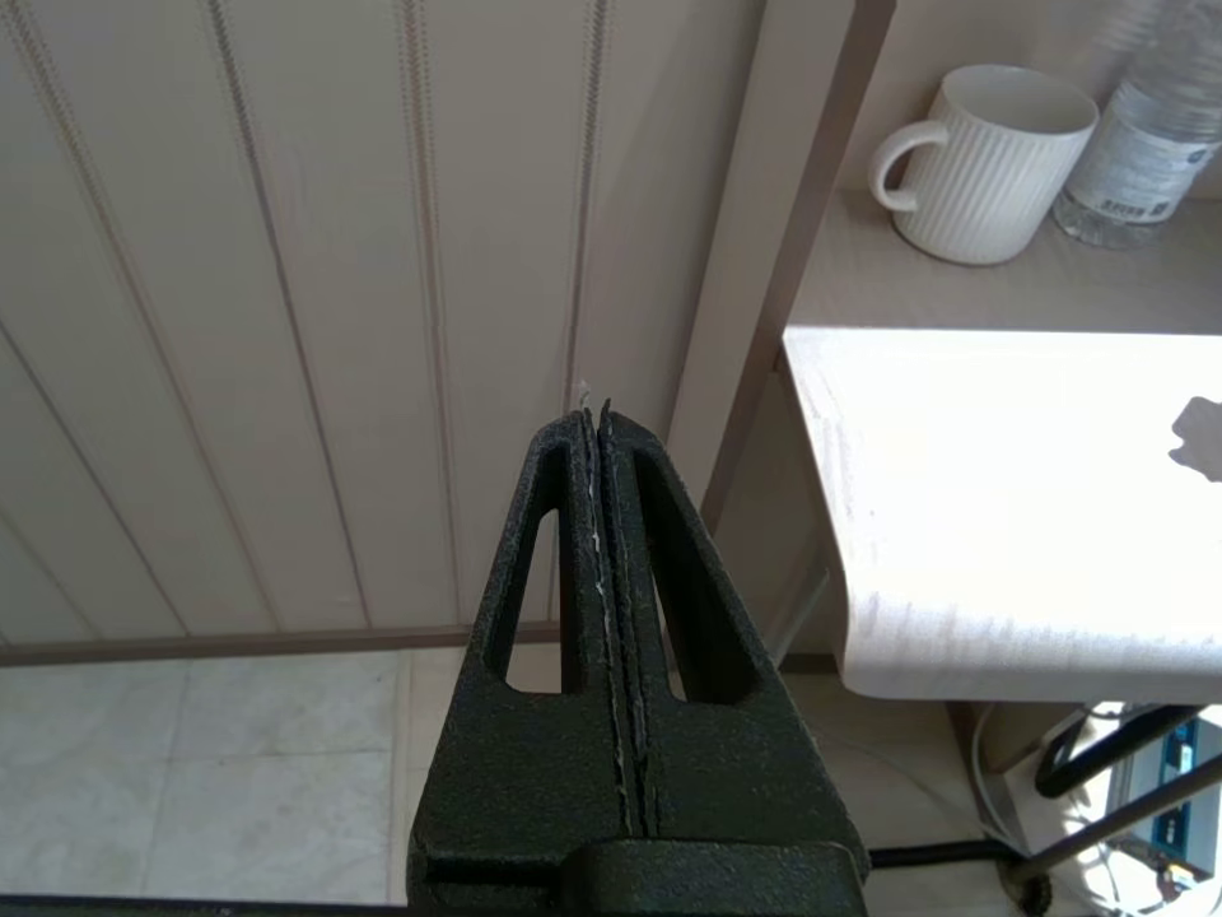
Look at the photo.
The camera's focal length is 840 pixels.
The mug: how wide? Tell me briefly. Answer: Probably around 9.7 centimetres.
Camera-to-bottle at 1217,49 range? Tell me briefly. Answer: 46.7 centimetres.
